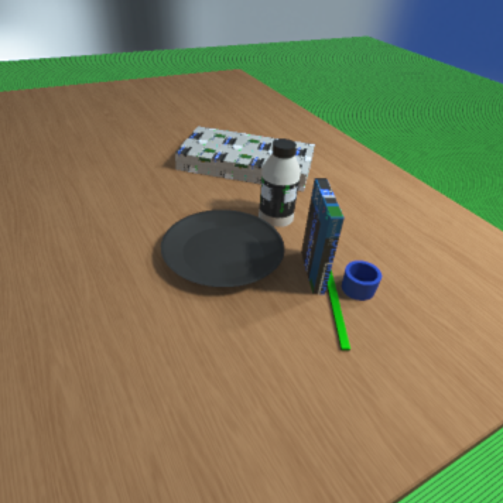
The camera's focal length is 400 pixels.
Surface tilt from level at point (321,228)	89°
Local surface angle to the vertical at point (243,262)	90°
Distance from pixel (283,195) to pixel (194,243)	13 cm
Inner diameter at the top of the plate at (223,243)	15 cm
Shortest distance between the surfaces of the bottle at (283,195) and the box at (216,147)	6 cm
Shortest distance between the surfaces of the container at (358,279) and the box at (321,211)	2 cm
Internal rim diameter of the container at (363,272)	3 cm
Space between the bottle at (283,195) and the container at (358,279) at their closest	12 cm
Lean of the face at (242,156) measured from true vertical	89°
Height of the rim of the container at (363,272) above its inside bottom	2 cm
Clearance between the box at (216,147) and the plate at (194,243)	11 cm
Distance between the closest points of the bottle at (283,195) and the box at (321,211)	6 cm
